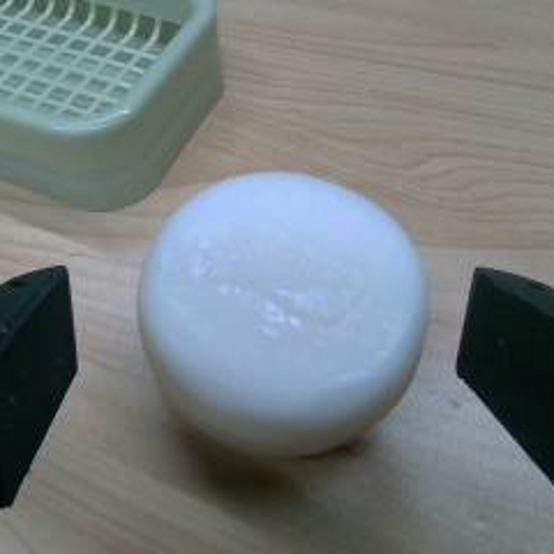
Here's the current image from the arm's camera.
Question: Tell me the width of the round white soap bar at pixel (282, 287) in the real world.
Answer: 6.0 cm.

